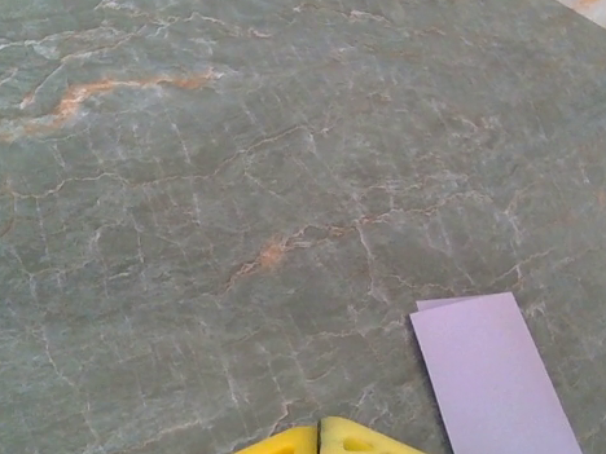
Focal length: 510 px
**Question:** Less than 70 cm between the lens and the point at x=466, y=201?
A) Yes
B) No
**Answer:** A)

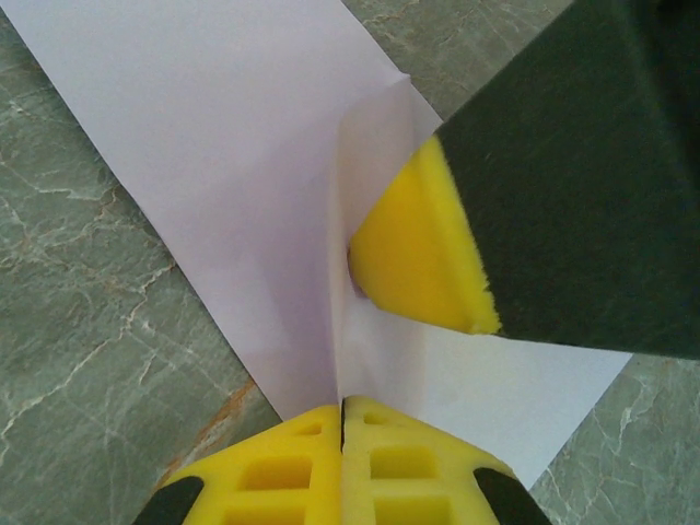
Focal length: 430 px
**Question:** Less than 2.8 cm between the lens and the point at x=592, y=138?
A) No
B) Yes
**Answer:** A)

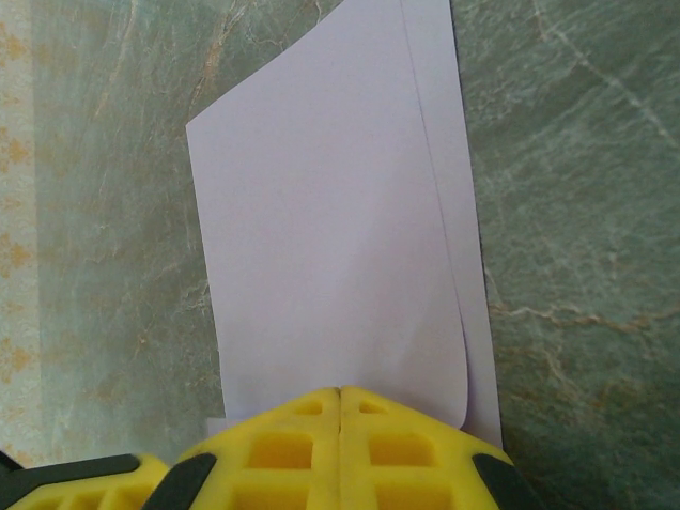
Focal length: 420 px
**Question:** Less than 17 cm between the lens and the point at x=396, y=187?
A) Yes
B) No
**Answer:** A)

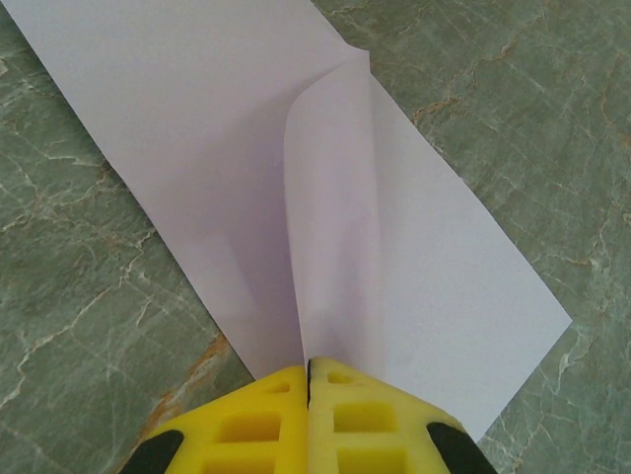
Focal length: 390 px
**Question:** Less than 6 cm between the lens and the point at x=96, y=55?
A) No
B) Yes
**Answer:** A)

